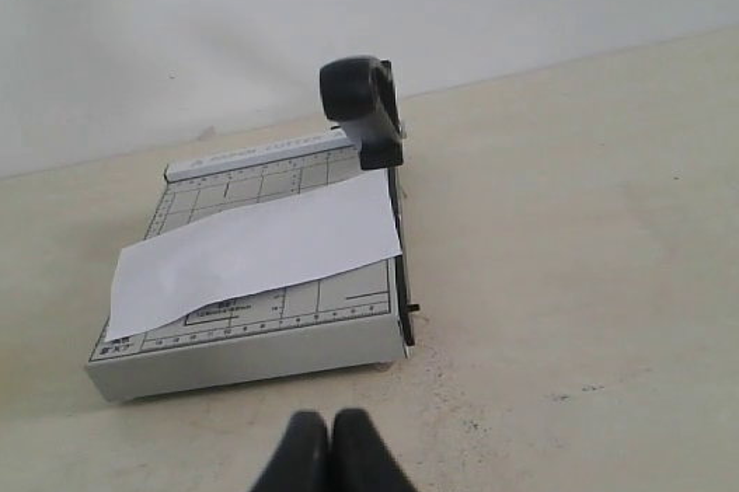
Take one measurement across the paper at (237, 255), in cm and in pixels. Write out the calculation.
True size ≈ 18.3 cm
Opposite edges: (112, 293), (392, 209)
Size in the image = √((392 − 112)² + (293 − 209)²) = 292 px
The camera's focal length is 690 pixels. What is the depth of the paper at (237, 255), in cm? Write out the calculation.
Distance from the camera = focal length × true size ÷ size in the image = 690 × 18.3 ÷ 292 = 43.2 cm
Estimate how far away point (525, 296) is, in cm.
39.8
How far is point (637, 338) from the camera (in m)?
0.35
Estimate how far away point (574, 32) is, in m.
0.61
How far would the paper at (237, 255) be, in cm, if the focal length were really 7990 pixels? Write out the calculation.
Distance from the camera = focal length × true size ÷ size in the image = 7990 × 18.3 ÷ 292 = 500.7 cm
